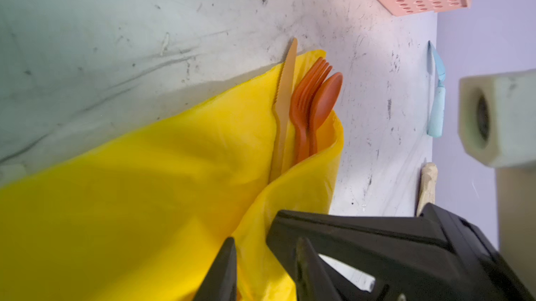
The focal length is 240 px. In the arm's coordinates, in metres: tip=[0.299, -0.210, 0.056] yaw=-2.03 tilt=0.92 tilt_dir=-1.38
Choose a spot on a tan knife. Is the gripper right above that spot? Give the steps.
Tan knife: at (283, 96)
Spot straight below the gripper: (211, 226)
Offset right in the picture ~ 0.051 m
Offset up in the picture ~ 0.066 m
Picture right, in the arm's axes = (cos(yaw), sin(yaw)) = (cos(-2.03), sin(-2.03)) = (-0.443, -0.896)
Picture up, in the arm's axes = (-sin(yaw), cos(yaw)) = (0.896, -0.443)
Move = offset right * picture right + offset up * picture up = 0.051 * (-0.443, -0.896) + 0.066 * (0.896, -0.443) = (0.037, -0.075) m
Goal = tip + move = (0.299, -0.210) + (0.037, -0.075) = (0.336, -0.285) m
Length of the move = sqrt(0.037**2 + (-0.075)**2) = 0.084 m
Lined up (within 0.02 m)? 0.084 >= 0.02, so no
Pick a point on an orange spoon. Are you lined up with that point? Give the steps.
Orange spoon: at (326, 97)
Spot straight below the gripper: (211, 226)
Offset right in the picture ~ 0.085 m
Offset up in the picture ~ 0.067 m
Picture right, in the arm's axes = (cos(yaw), sin(yaw)) = (cos(-2.03), sin(-2.03)) = (-0.443, -0.896)
Picture up, in the arm's axes = (-sin(yaw), cos(yaw)) = (0.896, -0.443)
Move = offset right * picture right + offset up * picture up = 0.085 * (-0.443, -0.896) + 0.067 * (0.896, -0.443) = (0.022, -0.106) m
Goal = tip + move = (0.299, -0.210) + (0.022, -0.106) = (0.321, -0.316) m
Length of the move = sqrt(0.022**2 + (-0.106)**2) = 0.108 m
Lined up (within 0.02 m)? 0.108 >= 0.02, so no
